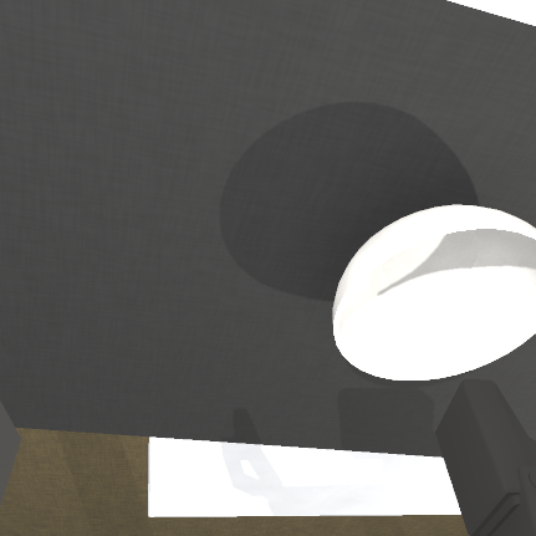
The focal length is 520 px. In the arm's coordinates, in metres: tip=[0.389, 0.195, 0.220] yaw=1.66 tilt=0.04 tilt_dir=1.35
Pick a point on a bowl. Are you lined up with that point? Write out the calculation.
Bowl: pixel (445, 292)
Going straight down, the gripper lands at: (216, 115)
Gap right in the image ≈ 0.135 m
Gap up in the image ≈ -0.110 m
Image right, in the arm's axes = (cos(yaw), sin(yaw)) = (cos(1.66), sin(1.66)) = (-0.089, 0.996)
Image up, in the arm's axes = (-sin(yaw), cos(yaw)) = (-0.996, -0.089)
Move = gap right × image right + gap up × image up = 0.135 × (-0.089, 0.996) + (-0.110) × (-0.996, -0.089) = (0.098, 0.144) m
Target = tip + move = (0.389, 0.195) + (0.098, 0.144) = (0.487, 0.339) m
Length of the move = √(0.098² + 0.144²) = 0.174 m
Lined up (within 0.02 m)? 0.174 ≥ 0.02, so no
